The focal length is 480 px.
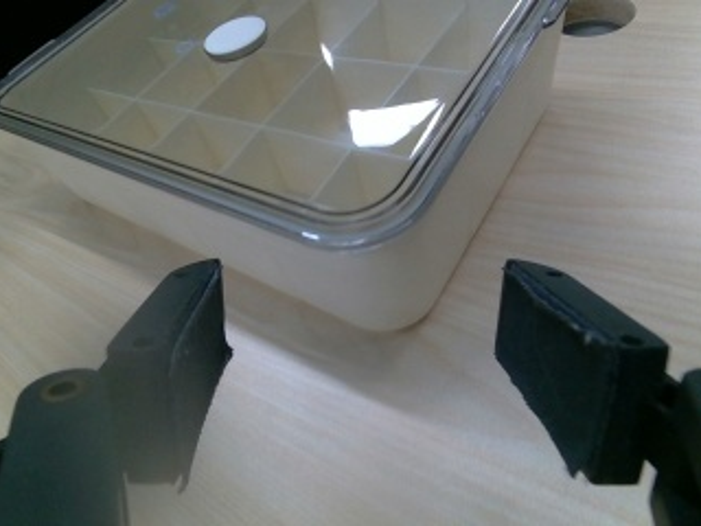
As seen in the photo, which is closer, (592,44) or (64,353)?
(64,353)

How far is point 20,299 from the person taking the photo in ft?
0.94

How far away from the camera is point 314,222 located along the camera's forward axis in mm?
154

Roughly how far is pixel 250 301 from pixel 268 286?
1.2 cm

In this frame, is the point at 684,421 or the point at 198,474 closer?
the point at 684,421

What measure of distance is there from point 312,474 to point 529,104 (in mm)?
198

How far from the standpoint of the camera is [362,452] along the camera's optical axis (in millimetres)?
187

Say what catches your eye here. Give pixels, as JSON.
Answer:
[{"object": "clear lid", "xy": [294, 108]}]

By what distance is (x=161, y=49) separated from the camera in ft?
1.13

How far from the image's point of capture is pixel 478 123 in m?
0.17

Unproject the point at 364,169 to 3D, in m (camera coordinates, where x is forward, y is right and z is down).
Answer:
(0.225, 0.006, -0.044)

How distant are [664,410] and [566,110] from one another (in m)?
0.24

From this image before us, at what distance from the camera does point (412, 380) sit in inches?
7.89

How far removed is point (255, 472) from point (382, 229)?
0.12m

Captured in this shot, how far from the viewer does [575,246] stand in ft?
0.72

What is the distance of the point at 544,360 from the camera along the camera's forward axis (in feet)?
0.29

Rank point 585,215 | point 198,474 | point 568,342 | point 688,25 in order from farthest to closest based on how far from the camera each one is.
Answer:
point 688,25, point 585,215, point 198,474, point 568,342

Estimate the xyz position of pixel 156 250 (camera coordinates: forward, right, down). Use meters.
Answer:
(0.282, -0.118, -0.007)
